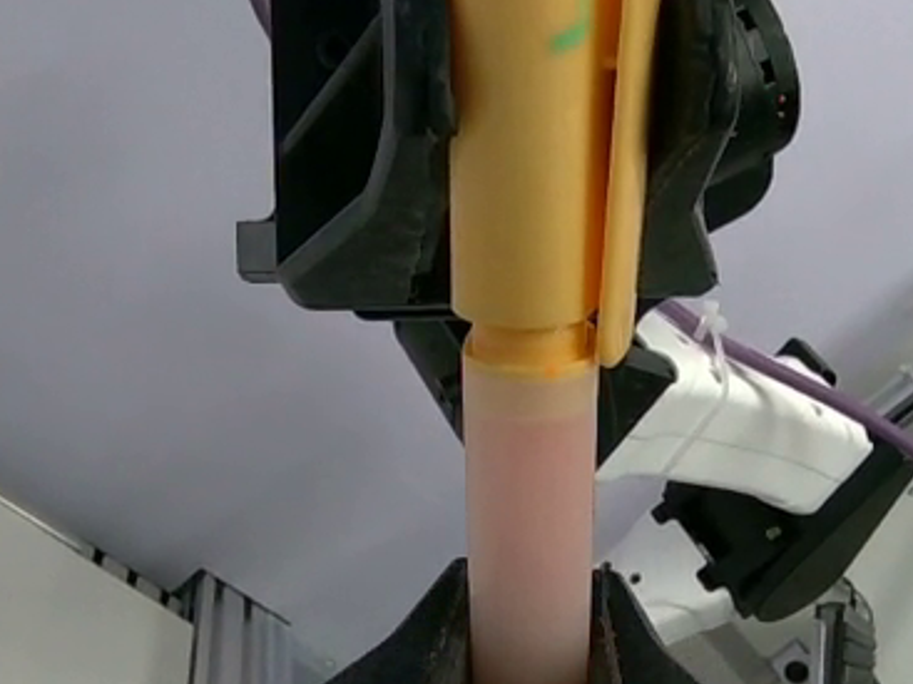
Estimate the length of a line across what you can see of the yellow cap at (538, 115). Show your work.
Actual size: about 1.8 cm
Edge pixels: (458, 115), (648, 115)
Apparent size = 648 - 458 = 190 px
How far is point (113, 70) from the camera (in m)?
0.584
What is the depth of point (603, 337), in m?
0.101
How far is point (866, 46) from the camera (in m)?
0.739
